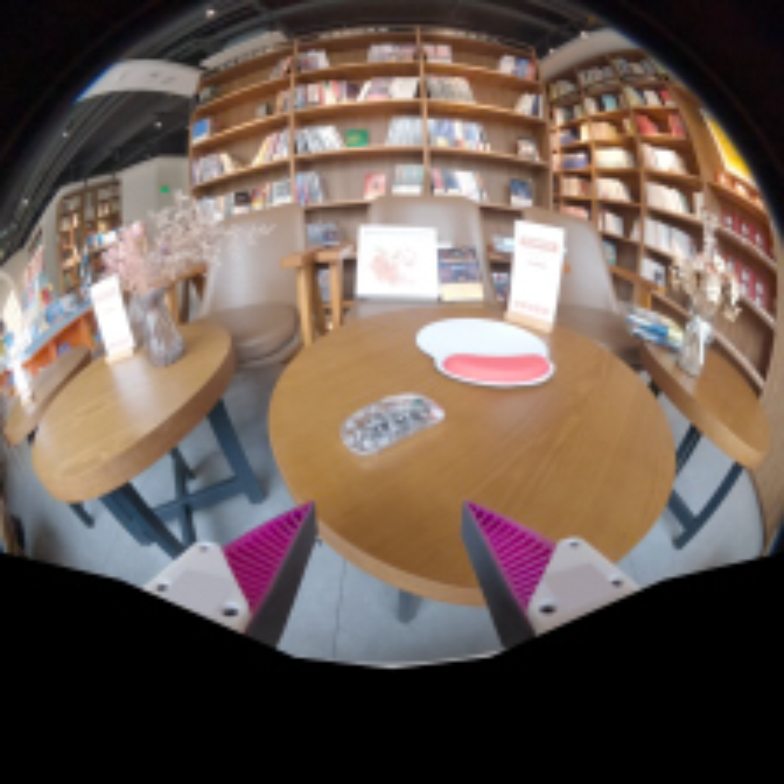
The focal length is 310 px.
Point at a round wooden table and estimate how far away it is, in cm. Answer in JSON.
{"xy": [491, 474], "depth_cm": 27.9}
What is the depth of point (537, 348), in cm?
49.9
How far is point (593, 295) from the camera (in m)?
1.098
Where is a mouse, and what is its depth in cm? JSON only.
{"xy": [390, 425], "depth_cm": 31.8}
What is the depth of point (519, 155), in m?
1.554
